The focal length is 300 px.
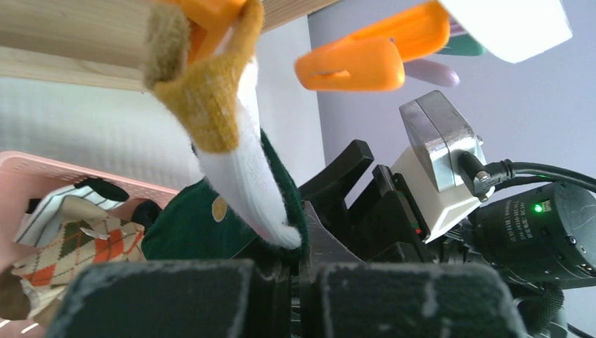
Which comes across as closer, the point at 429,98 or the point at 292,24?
the point at 429,98

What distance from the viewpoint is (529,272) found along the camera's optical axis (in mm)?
186

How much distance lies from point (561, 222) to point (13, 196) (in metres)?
0.503

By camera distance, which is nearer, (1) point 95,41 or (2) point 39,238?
(2) point 39,238

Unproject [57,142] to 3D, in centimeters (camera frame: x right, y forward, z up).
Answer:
(-30.9, 38.2, 3.5)

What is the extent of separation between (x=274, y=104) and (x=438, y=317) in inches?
28.33

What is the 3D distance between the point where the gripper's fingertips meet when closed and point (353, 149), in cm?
8.0

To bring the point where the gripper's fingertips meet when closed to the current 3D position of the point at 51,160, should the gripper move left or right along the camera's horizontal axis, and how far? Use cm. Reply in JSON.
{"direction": "left", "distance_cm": 25.4}

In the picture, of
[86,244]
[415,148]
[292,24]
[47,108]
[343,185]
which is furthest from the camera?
[292,24]

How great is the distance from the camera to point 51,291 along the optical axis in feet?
1.144

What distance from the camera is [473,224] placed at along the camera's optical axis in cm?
21.3

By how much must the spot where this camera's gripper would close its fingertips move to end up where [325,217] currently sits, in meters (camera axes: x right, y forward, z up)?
(0.021, 0.079, -0.018)

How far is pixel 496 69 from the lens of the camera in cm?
66.4

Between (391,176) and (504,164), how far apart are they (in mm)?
73

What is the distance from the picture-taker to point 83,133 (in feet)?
1.330

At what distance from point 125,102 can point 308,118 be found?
0.480m

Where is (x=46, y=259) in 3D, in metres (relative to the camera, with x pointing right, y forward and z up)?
(-0.254, 0.300, -0.089)

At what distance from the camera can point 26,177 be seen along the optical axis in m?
0.350

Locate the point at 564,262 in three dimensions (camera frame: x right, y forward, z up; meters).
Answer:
(0.150, 0.169, -0.052)

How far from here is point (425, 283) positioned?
0.105 feet

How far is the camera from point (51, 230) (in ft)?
1.140

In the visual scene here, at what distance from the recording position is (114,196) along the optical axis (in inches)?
14.39

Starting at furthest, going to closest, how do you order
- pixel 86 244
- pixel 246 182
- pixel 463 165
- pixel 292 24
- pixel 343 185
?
pixel 292 24 > pixel 86 244 > pixel 343 185 > pixel 463 165 > pixel 246 182

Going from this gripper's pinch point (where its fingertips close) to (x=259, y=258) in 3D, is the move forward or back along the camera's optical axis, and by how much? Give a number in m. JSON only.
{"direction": "back", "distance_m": 0.070}

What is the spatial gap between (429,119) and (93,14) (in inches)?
19.34

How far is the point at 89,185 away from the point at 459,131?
37.9 centimetres

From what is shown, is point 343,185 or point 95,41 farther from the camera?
point 95,41
